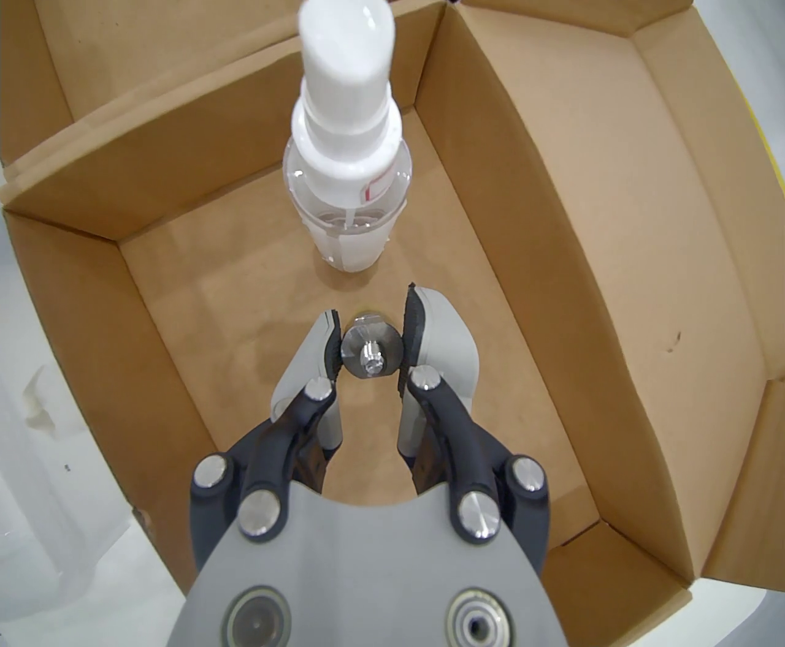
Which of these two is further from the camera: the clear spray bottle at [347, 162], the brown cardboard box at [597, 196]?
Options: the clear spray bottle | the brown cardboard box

the brown cardboard box

